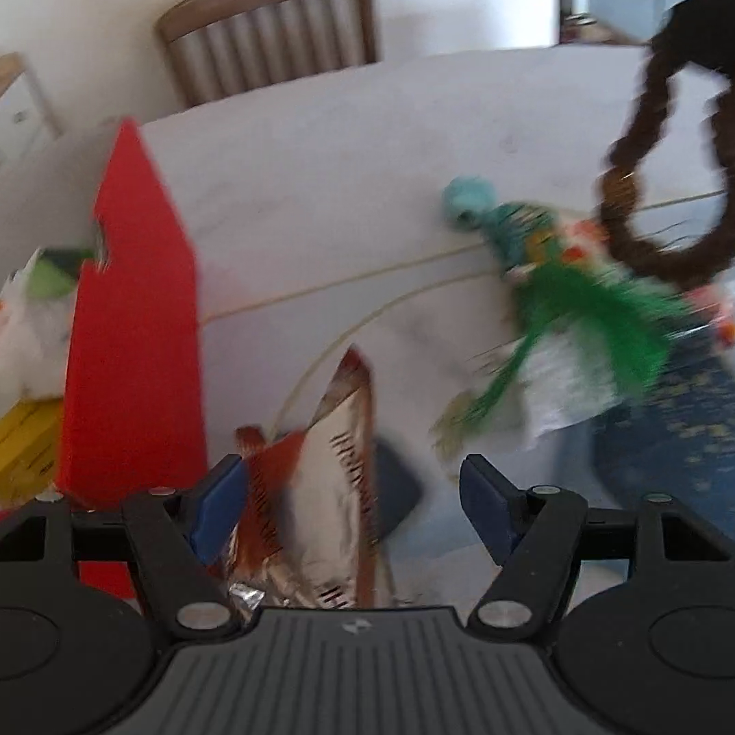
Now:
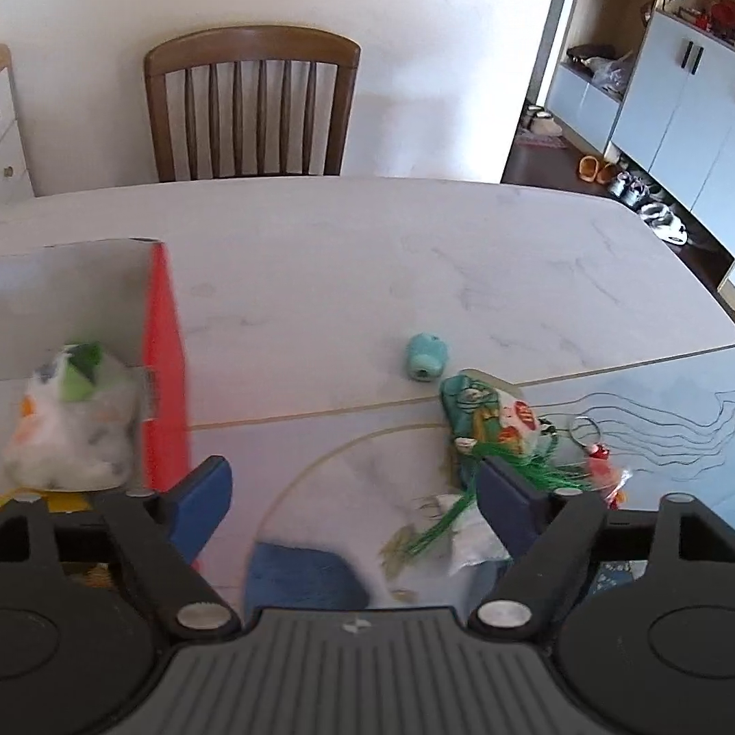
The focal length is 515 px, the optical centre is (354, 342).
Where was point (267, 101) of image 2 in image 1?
[291, 40]
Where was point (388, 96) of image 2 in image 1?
[416, 13]
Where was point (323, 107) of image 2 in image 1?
[350, 33]
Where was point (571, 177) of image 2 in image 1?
hidden
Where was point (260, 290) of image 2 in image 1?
[277, 177]
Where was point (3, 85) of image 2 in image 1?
[22, 88]
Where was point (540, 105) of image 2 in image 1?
[581, 13]
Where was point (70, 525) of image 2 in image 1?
on the gripper
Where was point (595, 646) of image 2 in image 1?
on the gripper
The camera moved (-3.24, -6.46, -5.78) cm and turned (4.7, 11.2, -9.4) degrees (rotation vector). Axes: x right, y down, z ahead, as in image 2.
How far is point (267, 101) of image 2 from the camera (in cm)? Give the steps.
Match in image 1: (291, 40)
Lens distortion: too large to triangulate
Depth ≈ 105.5 cm
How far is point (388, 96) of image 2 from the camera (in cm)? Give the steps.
Match in image 1: (416, 13)
Lens distortion: too large to triangulate
Depth ≈ 118.0 cm
